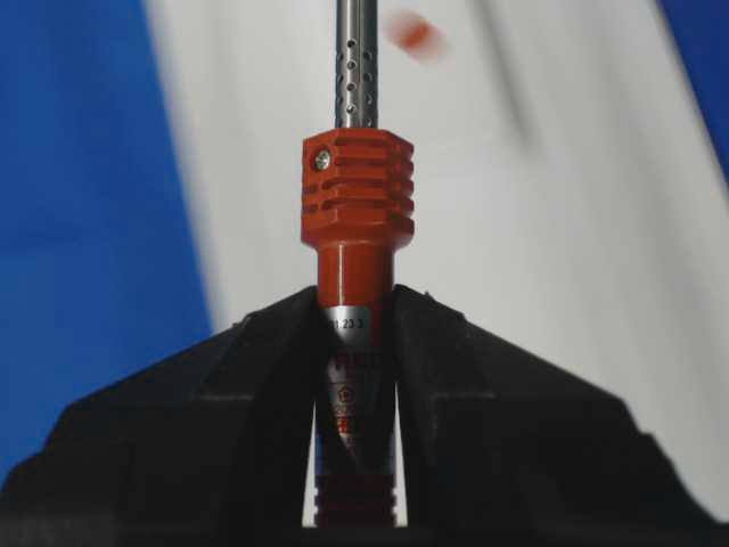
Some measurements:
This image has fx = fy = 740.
Does the camera see the soldering iron at pixel (x=355, y=210) from a shorter distance than point (x=268, y=321)? No.
What's the depth to point (x=714, y=154)? Use millimeters. Don't use digits. Three hundred ten millimetres.
What depth does the camera see point (x=568, y=337) at? Use millimeters. Don't use digits. Two hundred ninety-six millimetres.
